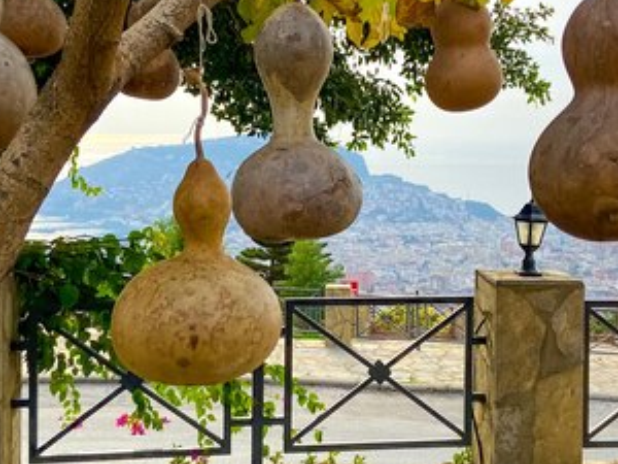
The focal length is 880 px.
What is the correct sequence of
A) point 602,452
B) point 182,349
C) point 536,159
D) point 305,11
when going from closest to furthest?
point 536,159 < point 182,349 < point 305,11 < point 602,452

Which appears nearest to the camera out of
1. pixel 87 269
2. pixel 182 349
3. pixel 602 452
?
pixel 182 349

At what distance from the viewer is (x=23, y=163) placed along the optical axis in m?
1.55

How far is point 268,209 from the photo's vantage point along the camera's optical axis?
187 centimetres

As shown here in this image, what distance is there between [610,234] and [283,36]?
1011 millimetres

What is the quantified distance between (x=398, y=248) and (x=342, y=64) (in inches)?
145

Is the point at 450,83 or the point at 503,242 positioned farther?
the point at 503,242

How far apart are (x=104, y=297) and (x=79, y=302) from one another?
153 millimetres

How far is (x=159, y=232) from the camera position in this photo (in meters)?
5.63

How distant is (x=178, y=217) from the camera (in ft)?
6.42

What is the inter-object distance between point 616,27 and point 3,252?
111cm

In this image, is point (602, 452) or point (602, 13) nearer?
point (602, 13)

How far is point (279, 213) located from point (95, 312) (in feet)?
11.8

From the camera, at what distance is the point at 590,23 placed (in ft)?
4.58

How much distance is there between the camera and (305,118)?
212cm

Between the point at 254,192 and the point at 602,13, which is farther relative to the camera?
the point at 254,192

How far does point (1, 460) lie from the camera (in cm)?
495

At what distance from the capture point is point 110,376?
5.87 m

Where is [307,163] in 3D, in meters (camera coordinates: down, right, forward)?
(-0.15, 0.00, 1.92)

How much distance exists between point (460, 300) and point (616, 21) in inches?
169

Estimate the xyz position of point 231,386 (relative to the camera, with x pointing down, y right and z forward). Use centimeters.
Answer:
(92, -46, 537)

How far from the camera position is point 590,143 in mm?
1272

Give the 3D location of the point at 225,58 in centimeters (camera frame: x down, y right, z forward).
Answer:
(-140, -67, 713)
